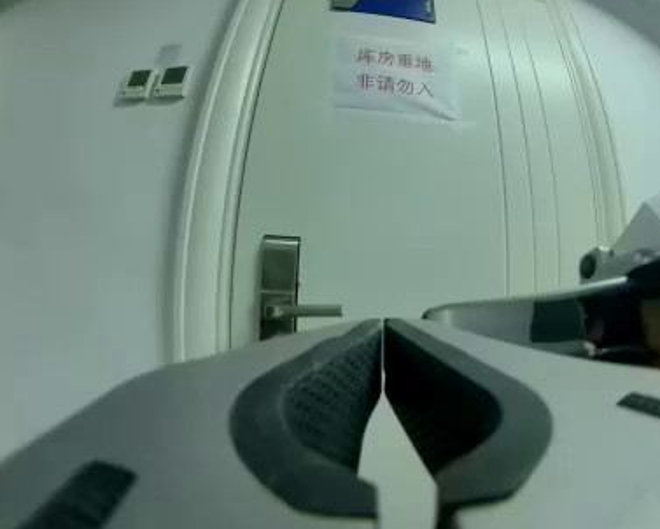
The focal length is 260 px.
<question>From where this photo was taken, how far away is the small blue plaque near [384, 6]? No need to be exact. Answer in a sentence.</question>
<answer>From the viewpoint of this photo, the small blue plaque near [384, 6] is 46 centimetres away.</answer>
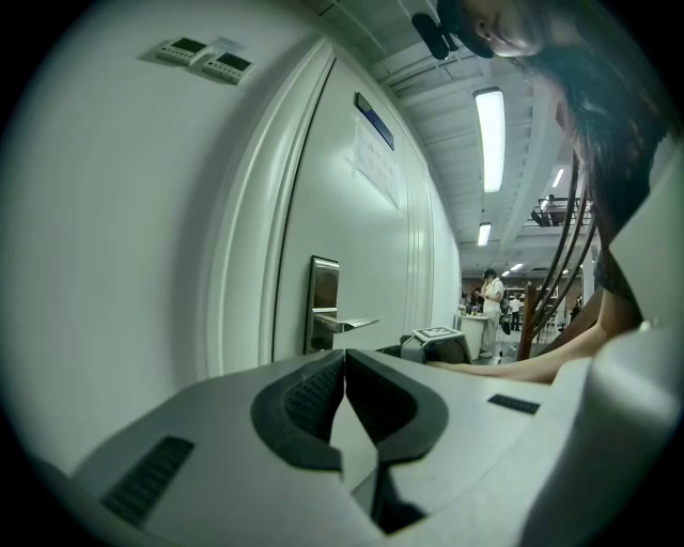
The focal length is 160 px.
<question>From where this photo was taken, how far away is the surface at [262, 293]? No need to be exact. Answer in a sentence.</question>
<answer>From the viewpoint of this photo, the surface at [262, 293] is 23 centimetres away.</answer>
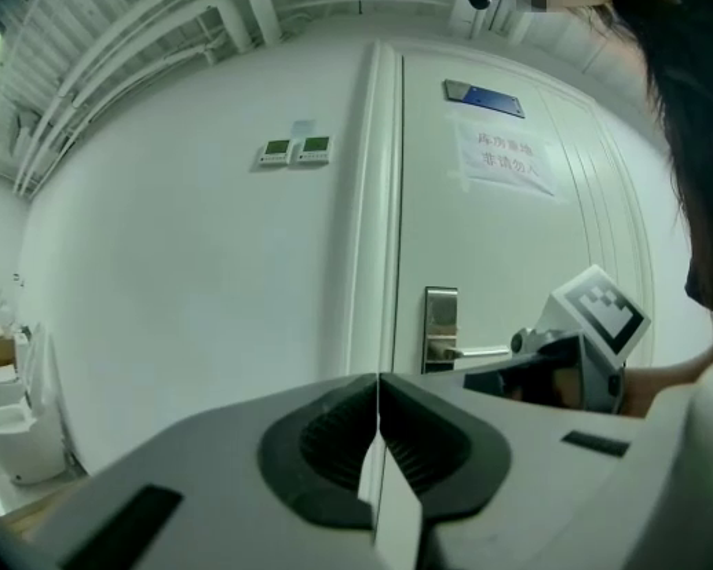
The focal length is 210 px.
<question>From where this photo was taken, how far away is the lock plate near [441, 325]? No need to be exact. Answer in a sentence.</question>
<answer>From the viewpoint of this photo, the lock plate near [441, 325] is 40 centimetres away.</answer>
